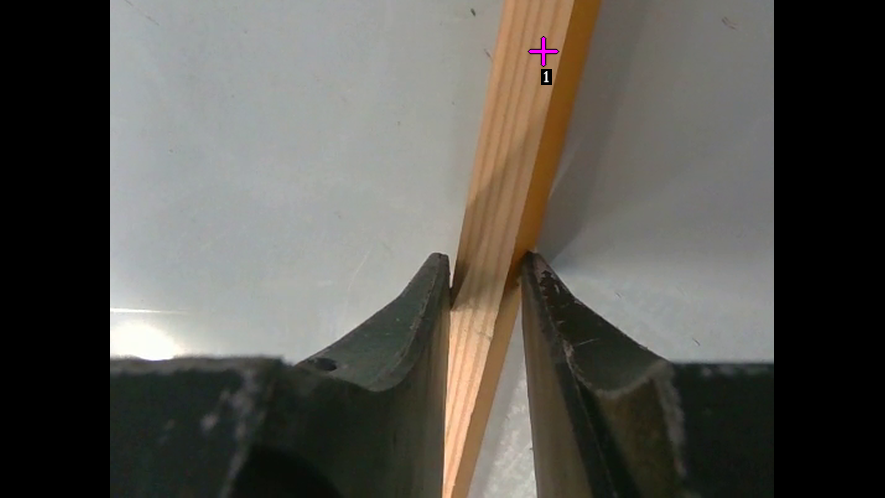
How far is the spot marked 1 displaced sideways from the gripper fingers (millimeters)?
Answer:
right by 13
